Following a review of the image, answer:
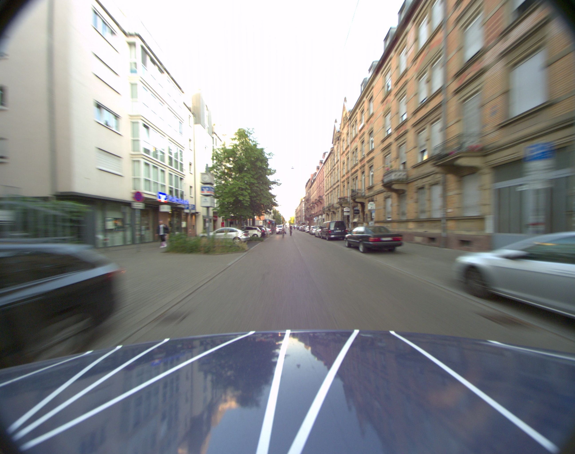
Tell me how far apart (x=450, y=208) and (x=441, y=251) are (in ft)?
7.71

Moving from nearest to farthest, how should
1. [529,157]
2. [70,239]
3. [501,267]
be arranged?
[501,267] → [529,157] → [70,239]

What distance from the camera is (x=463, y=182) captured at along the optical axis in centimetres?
1010

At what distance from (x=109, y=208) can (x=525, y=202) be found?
21.1 metres

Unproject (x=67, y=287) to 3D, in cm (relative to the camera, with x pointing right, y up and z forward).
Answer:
(-271, -72, 247)

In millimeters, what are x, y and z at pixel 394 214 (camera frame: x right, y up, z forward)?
(8599, 1184, 16316)

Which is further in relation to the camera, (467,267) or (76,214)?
(76,214)

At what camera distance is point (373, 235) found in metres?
10.3

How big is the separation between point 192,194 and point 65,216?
19005 mm

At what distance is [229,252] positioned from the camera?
11.5 metres

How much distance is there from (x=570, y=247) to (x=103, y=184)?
1826 centimetres

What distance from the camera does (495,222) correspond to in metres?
8.64

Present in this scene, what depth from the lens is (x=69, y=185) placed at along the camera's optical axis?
10.6 meters

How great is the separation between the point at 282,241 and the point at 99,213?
13.7 meters

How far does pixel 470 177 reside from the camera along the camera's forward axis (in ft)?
32.0

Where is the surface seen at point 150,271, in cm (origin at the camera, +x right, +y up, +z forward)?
(-497, -151, 724)

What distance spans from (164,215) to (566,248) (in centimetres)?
2069

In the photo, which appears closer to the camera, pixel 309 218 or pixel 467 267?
pixel 467 267

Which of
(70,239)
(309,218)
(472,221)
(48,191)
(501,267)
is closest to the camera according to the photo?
(501,267)

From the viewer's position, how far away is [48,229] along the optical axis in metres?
5.75

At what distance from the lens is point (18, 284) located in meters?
2.04

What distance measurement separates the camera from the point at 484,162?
8799 millimetres

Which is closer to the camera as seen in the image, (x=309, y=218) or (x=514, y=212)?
(x=514, y=212)
